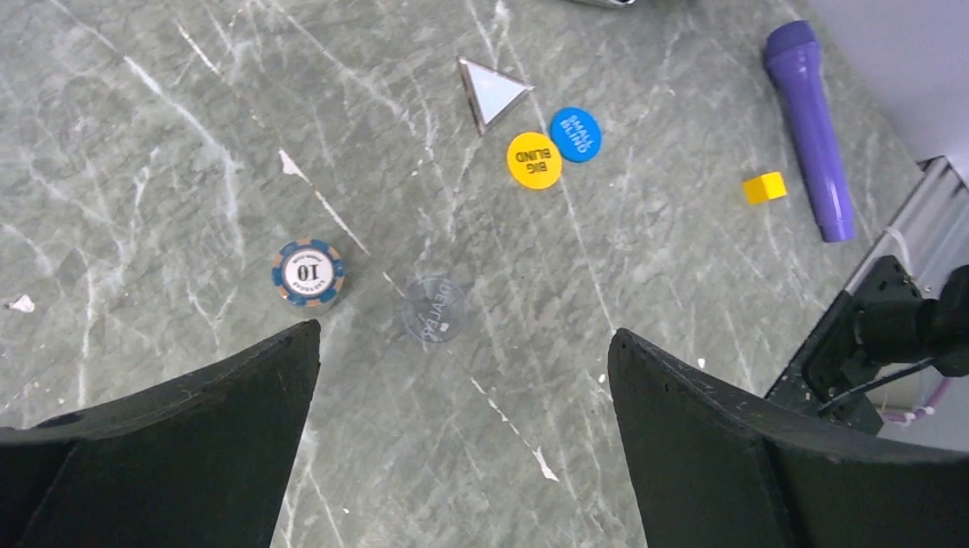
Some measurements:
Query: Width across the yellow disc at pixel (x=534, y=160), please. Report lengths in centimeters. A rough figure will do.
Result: 5 cm
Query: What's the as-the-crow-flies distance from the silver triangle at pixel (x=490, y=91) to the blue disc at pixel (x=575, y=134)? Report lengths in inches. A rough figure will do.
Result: 3 in
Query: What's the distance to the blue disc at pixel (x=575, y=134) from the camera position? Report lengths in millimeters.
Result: 435 mm
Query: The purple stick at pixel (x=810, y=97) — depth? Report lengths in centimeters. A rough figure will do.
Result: 50 cm
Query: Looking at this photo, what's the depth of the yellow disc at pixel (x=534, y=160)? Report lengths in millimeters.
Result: 418 mm
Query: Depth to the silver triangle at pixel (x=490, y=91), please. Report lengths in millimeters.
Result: 412 mm
